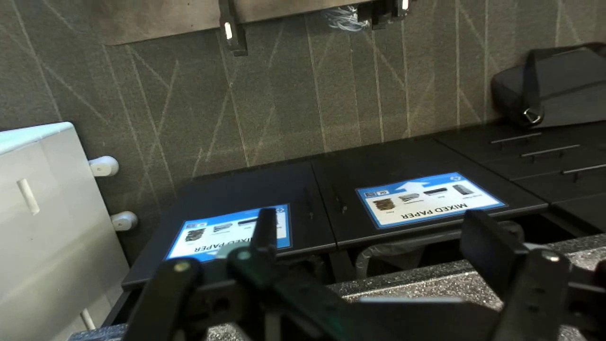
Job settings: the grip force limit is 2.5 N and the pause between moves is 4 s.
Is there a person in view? No, nobody is visible.
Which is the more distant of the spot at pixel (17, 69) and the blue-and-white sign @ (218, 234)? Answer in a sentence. From the camera's viewpoint, the farther of the spot at pixel (17, 69) and the blue-and-white sign @ (218, 234) is the spot at pixel (17, 69).
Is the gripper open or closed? It is open.
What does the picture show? A black gripper is in front of dark cabinets with blue-and-white mixed recycling signs, with a patterned grey carpet beyond and a black bag to the right.
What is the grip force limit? 2.5 N
